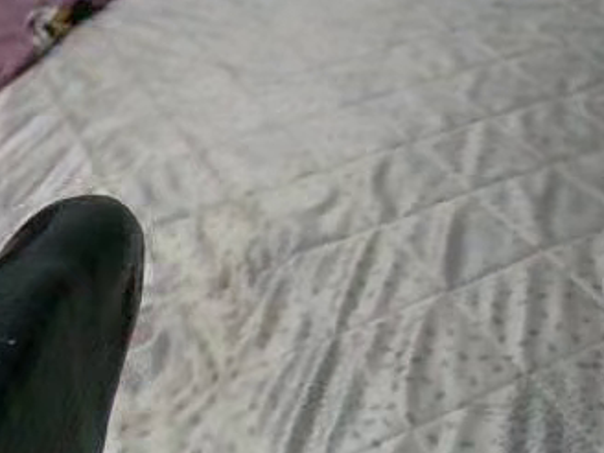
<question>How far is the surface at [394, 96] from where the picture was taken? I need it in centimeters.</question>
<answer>About 79.9 cm</answer>
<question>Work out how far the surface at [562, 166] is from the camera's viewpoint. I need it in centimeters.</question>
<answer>About 69.0 cm</answer>
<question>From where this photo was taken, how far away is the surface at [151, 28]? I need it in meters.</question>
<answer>About 0.977 m</answer>
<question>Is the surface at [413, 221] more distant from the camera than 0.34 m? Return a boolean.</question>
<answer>True</answer>
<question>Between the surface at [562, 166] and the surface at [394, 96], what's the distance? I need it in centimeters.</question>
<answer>About 19.9 cm</answer>
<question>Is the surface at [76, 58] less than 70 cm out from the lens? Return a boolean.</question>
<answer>False</answer>
